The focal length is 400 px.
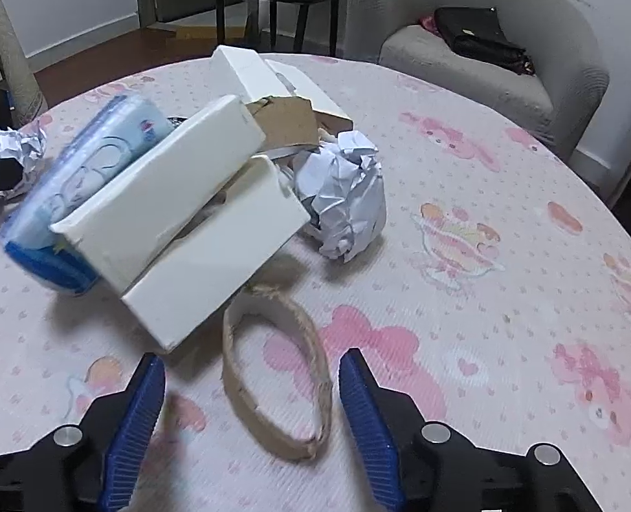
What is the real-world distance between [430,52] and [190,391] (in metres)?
1.038

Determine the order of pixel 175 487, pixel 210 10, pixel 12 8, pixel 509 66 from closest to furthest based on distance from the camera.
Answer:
pixel 175 487 → pixel 509 66 → pixel 12 8 → pixel 210 10

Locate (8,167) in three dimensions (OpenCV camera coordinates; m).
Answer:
(-0.156, -0.047, 0.156)

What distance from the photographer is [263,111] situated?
0.519 feet

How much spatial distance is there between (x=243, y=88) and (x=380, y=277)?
11.4cm

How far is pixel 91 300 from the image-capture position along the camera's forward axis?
0.146 m

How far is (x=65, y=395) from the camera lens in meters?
0.117

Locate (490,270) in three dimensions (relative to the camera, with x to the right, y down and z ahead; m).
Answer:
(0.091, 0.007, 0.191)

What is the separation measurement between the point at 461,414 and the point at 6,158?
25.6 cm

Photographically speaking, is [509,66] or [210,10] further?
[210,10]

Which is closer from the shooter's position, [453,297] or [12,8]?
[453,297]

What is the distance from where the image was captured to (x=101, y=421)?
0.076m

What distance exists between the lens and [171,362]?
0.135m

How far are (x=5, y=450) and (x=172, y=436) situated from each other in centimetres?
6.5

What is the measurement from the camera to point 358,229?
16.2 cm

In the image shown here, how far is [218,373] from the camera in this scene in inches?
5.37

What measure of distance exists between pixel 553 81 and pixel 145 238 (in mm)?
1138

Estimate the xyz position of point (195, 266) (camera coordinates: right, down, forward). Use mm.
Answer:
(-38, 3, 124)

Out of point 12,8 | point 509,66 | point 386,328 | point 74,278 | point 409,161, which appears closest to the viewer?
point 74,278

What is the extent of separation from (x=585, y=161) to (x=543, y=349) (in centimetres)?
162.8

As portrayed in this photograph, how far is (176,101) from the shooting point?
0.265 meters

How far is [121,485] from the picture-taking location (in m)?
0.067

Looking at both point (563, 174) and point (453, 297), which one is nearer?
point (453, 297)
